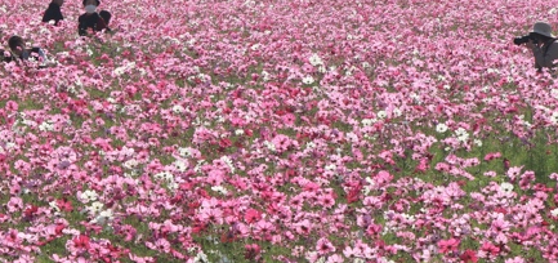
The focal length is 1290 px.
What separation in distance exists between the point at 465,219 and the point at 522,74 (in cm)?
715

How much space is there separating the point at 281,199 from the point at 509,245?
4.34 feet

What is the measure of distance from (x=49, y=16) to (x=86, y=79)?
6.29 m

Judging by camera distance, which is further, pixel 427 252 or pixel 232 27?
pixel 232 27

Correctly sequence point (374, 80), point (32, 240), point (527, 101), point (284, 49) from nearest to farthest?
point (32, 240)
point (527, 101)
point (374, 80)
point (284, 49)

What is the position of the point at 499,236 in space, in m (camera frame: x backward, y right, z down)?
(-6.47, 1.08, 0.52)

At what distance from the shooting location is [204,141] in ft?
31.1

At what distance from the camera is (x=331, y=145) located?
9.97m

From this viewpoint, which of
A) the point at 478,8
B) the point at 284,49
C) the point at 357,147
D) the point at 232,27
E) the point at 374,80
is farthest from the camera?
the point at 478,8

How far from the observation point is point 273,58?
15.8 meters

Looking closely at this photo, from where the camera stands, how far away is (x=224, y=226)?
7.36m

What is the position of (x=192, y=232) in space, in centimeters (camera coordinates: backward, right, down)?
(-691, -46, 54)

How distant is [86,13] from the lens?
59.1ft

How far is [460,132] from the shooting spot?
10121 millimetres

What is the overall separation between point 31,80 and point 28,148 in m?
3.70

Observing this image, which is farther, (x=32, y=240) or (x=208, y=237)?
(x=208, y=237)

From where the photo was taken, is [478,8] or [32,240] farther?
[478,8]

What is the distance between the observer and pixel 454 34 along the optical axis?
21640mm

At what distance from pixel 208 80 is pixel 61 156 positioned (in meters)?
4.71

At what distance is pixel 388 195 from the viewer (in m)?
8.51

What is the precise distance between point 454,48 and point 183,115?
7153 mm

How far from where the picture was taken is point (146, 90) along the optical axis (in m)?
11.9

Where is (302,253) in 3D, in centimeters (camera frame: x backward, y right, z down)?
(-693, 12, 65)
